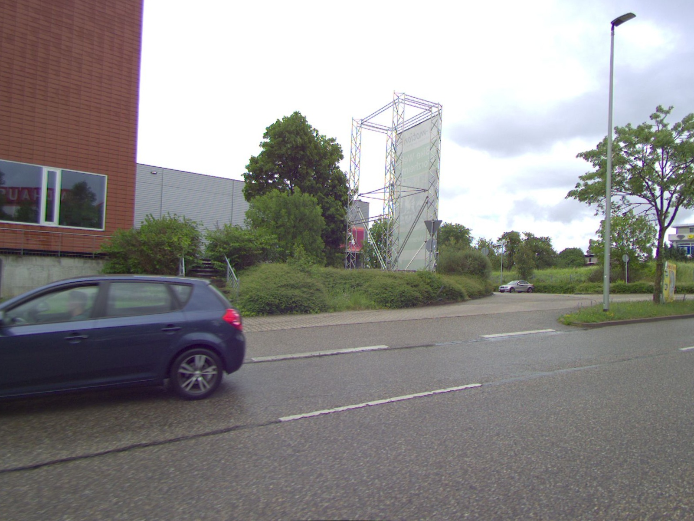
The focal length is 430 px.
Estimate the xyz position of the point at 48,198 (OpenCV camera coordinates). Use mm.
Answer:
(-16418, -3263, 23370)

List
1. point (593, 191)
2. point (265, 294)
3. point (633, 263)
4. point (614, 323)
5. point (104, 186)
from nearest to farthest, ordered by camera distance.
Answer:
point (265, 294) → point (614, 323) → point (593, 191) → point (104, 186) → point (633, 263)

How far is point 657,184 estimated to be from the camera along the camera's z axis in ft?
67.9

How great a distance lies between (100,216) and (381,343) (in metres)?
17.1

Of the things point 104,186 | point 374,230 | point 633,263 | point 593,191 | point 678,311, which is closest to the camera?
point 678,311

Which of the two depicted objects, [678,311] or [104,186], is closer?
[678,311]

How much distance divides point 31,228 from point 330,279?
44.0ft

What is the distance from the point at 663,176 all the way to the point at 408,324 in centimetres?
1365

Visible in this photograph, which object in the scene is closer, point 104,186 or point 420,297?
point 420,297

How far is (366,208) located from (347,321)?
53918 millimetres

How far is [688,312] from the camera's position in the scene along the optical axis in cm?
1643

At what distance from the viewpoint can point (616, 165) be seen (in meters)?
20.0

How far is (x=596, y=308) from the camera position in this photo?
14.7 m

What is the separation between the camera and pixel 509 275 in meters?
55.5

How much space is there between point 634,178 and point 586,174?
3647 millimetres

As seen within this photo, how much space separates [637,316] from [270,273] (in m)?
12.7

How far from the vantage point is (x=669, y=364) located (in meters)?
7.20

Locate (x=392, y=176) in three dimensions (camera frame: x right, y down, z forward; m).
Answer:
(2.26, -4.02, 21.46)

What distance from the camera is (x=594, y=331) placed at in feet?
36.2

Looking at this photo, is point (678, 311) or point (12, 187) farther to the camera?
point (12, 187)

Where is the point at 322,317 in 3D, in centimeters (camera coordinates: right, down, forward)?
(-72, 161, 1252)

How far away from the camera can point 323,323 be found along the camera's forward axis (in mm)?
11421

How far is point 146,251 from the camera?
16.9 meters
